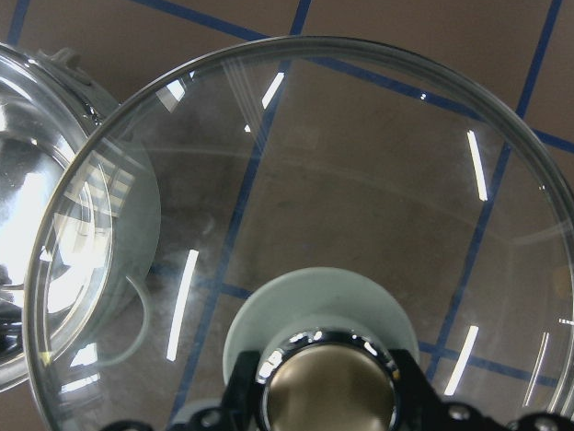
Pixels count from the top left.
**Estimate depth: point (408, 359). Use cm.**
I'd estimate 14.2 centimetres.

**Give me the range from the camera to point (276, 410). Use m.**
I'd estimate 0.121 metres.

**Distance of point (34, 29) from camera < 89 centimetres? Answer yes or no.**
yes

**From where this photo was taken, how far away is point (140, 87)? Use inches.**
15.7 inches, roughly.

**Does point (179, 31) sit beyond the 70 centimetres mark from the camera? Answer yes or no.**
no

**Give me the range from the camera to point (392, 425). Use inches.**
Roughly 4.7 inches.

